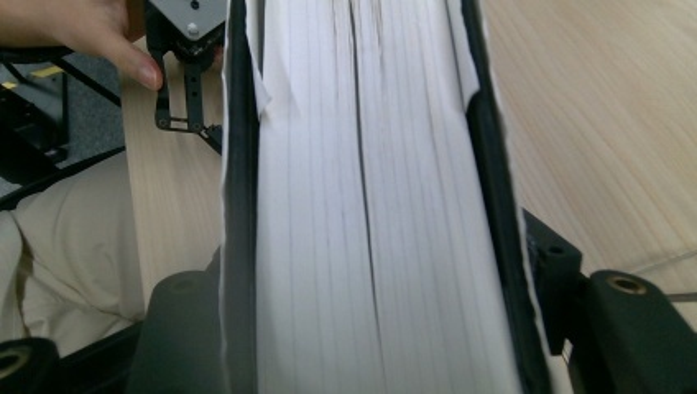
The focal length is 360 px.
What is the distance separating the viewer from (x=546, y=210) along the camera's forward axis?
0.259 m

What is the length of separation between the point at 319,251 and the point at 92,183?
1.412ft

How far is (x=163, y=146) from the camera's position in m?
0.317

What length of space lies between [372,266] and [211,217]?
250 millimetres

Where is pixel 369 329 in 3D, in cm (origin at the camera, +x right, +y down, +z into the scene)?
(0.4, 2.3, 6.2)

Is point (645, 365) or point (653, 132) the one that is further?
point (653, 132)

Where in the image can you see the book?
(362,204)

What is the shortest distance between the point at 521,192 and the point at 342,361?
0.245 meters

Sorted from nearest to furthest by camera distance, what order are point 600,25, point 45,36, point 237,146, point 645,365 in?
point 645,365, point 237,146, point 45,36, point 600,25

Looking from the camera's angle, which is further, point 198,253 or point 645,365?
point 198,253

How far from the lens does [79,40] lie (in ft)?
0.788

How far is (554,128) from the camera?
0.922 ft

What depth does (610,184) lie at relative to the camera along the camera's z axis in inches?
10.25

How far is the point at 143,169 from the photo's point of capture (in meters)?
0.311

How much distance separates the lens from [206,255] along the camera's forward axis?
27.6 cm

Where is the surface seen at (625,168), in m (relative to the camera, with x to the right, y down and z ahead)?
(0.206, -0.021, 0.263)

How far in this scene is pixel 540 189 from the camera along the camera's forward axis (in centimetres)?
26.5

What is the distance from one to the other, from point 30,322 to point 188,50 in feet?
0.937
